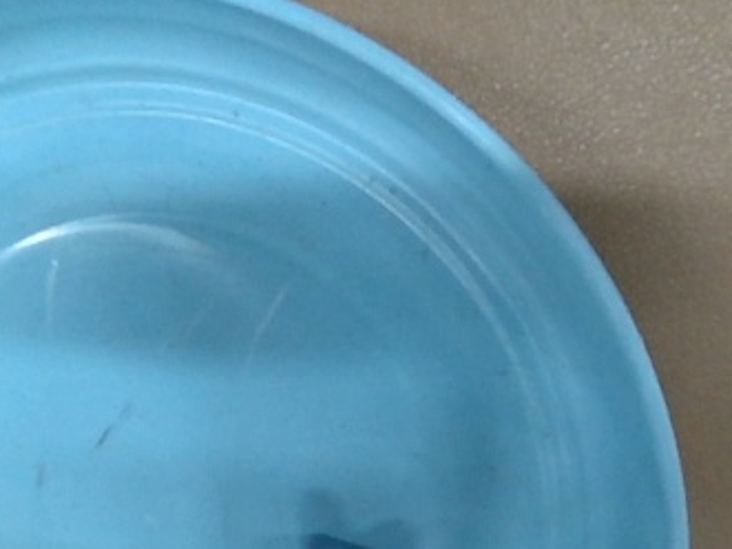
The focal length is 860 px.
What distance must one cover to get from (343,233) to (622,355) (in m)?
0.05

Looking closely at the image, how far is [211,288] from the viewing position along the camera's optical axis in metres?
0.16

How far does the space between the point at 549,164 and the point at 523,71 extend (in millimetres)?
16

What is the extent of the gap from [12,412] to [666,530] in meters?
0.12

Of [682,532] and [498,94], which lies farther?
[498,94]

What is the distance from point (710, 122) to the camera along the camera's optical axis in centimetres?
14.5

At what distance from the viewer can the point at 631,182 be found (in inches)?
5.84

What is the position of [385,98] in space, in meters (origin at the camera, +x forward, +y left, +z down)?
(0.136, -0.003, -0.027)

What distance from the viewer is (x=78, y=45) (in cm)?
14.8

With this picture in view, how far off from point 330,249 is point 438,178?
0.083ft

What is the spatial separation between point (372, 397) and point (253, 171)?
4.5 centimetres

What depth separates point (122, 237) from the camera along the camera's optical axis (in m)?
0.16

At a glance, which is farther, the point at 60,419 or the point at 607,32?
the point at 60,419

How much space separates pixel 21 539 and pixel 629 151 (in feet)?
0.46

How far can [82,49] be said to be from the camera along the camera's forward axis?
0.485ft

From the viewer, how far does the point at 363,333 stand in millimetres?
155

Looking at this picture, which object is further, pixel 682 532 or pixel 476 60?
pixel 476 60

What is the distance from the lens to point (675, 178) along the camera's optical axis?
14.7 cm

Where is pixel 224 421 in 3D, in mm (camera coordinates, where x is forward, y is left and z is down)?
(161, 27, 28)

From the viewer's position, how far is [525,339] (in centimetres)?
14.4

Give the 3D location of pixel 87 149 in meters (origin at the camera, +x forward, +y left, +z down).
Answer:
(0.158, 0.050, -0.022)
